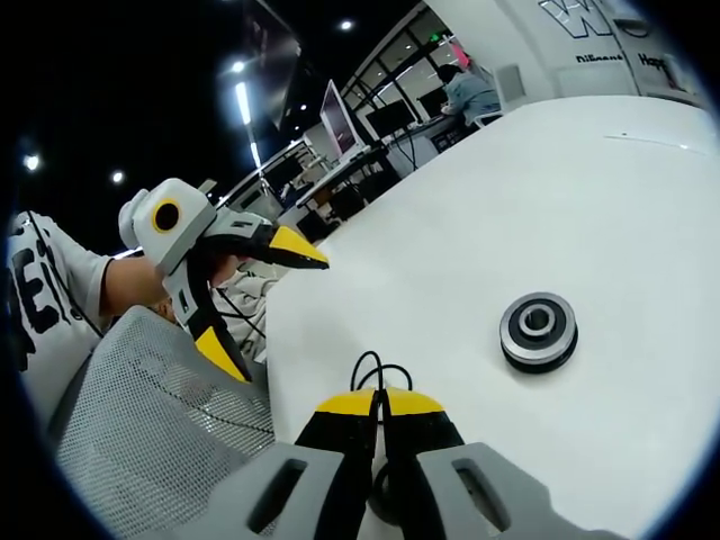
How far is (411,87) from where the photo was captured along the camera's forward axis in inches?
113.36

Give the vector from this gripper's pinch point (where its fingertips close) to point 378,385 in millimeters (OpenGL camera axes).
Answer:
(1, -10, -21)

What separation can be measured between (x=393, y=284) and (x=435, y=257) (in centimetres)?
4.9

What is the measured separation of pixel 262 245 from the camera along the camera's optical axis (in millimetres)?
164

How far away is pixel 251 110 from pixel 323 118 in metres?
2.965

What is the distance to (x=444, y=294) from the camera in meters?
0.178

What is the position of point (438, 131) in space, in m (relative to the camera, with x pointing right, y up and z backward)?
(0.576, 1.253, -1.722)

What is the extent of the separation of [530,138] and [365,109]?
4573mm

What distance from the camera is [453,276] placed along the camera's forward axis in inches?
7.36

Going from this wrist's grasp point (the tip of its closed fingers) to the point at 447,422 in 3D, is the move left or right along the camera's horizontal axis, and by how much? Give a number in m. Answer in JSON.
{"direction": "right", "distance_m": 0.022}

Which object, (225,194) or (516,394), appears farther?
(225,194)

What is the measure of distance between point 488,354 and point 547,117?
0.659 m

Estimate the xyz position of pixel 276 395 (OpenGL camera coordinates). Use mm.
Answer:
(-92, -115, -198)

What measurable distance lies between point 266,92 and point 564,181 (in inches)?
37.82

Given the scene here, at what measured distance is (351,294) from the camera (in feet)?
0.863

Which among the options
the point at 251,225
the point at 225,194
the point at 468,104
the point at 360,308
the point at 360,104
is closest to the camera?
the point at 251,225

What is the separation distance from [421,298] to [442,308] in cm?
2.6

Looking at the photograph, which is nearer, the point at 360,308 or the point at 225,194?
the point at 360,308

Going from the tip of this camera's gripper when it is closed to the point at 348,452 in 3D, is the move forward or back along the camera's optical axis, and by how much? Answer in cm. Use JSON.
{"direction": "back", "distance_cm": 7.1}

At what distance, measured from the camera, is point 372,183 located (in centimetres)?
248.1

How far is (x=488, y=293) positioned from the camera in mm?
151

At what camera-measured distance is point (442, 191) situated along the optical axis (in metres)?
0.347

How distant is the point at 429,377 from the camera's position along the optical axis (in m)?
0.130

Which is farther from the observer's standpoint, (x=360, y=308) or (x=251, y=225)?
(x=360, y=308)

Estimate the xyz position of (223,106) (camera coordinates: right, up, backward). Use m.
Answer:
(-2.066, 2.381, -2.202)

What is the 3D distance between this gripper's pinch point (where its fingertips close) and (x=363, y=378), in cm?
3.5

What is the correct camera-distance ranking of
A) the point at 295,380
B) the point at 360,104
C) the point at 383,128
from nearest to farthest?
the point at 295,380
the point at 383,128
the point at 360,104
